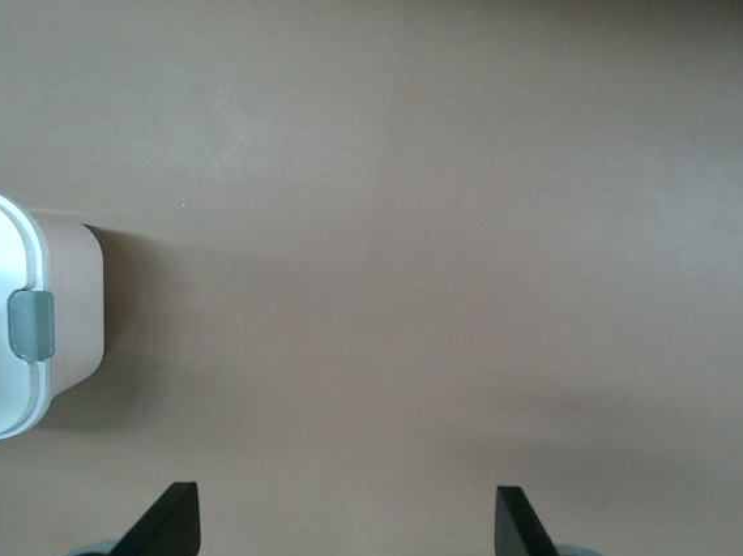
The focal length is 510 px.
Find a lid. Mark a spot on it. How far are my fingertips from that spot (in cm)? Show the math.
Where the fingertips would meet: at (352, 499), depth ~ 16.4 cm
Lid: at (9, 307), depth ~ 44.6 cm
Ahead = object depth - fingertip depth = 44.6 - 16.4 = 28.2 cm
Right of the fingertips ~ -32.5 cm
Down from the fingertips ~ -6.7 cm
Distance = sqrt(ahead**2 + right**2 + down**2) = sqrt(28.2**2 + (-32.5)**2 + (-6.7)**2) = 43.5 cm
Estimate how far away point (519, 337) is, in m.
0.593
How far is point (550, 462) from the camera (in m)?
0.612
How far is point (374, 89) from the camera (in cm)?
56.1
